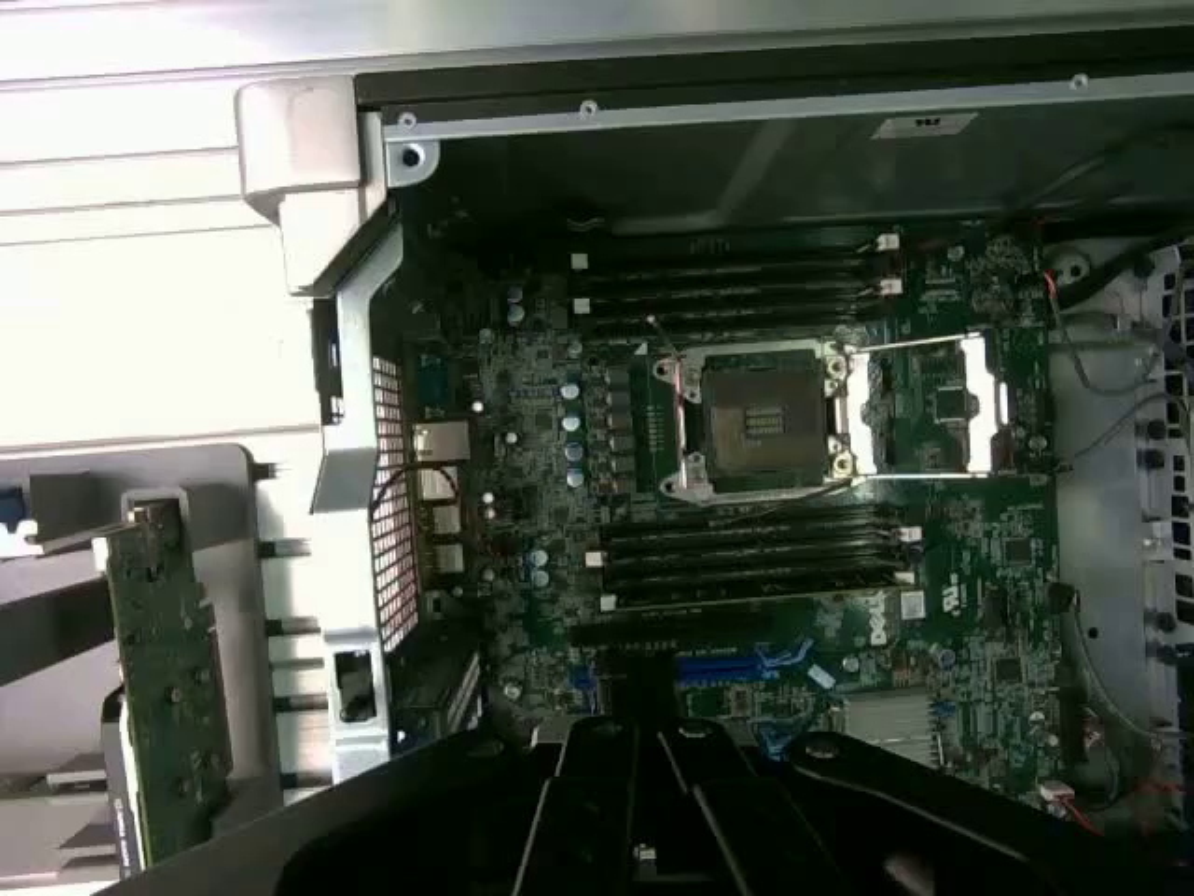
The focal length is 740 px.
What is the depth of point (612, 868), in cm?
7.2
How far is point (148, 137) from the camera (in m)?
0.361
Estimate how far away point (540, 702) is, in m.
0.355
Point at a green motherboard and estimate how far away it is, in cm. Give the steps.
Pixel: (674, 499)
Edge pixels: (723, 233), (737, 720)
Size in pixels = sqrt((737 - 723)^2 + (720 - 233)^2) = 487 px
Actual size ≈ 23.4 cm
Distance from the camera = focal length * actual size / size in pixels = 740 * 23.4 / 487 = 35.6 cm
